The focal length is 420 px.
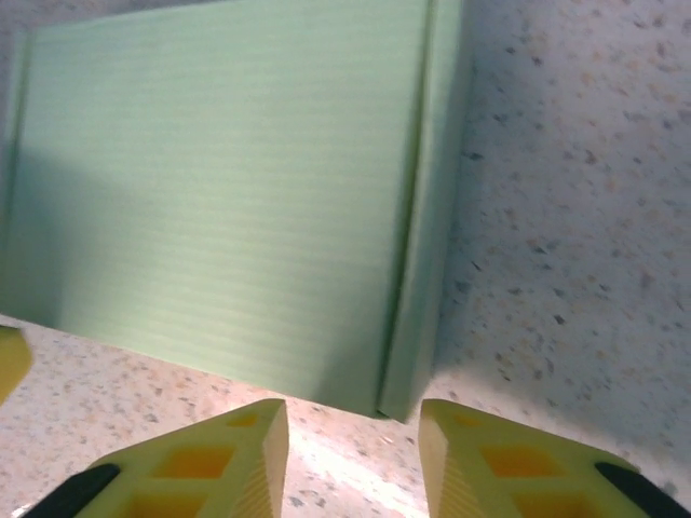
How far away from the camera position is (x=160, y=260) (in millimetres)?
119

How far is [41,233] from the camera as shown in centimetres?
13.9

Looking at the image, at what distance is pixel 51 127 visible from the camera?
139 mm

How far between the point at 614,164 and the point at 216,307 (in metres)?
0.113

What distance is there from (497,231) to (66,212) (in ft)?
0.443

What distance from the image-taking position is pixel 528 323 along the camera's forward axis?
0.393 feet

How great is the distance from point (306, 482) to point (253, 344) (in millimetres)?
69

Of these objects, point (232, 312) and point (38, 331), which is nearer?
point (232, 312)

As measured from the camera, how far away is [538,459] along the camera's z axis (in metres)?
0.069

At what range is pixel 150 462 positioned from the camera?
6.6cm

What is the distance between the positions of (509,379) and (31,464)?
0.225 meters

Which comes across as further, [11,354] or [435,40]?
[11,354]

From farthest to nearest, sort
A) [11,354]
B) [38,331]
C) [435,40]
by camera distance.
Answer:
[38,331]
[11,354]
[435,40]

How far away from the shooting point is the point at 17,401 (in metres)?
0.209

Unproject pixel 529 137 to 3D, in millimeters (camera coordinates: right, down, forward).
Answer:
(53, -36, 121)

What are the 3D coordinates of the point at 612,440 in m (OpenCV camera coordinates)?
(0.071, 0.047, 0.111)

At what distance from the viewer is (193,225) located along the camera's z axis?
0.115 metres

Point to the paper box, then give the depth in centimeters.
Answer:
[227,194], 11.1 centimeters
